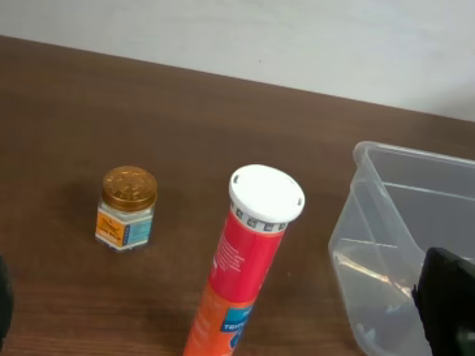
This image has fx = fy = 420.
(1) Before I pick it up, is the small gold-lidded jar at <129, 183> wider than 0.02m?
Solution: yep
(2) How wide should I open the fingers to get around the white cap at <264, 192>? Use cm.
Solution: 3.3
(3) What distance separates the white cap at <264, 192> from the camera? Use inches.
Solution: 7.1
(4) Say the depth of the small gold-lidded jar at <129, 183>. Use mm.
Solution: 300
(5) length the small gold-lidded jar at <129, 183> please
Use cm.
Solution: 6.1
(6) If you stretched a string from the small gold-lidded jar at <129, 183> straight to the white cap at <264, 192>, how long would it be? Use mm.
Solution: 145
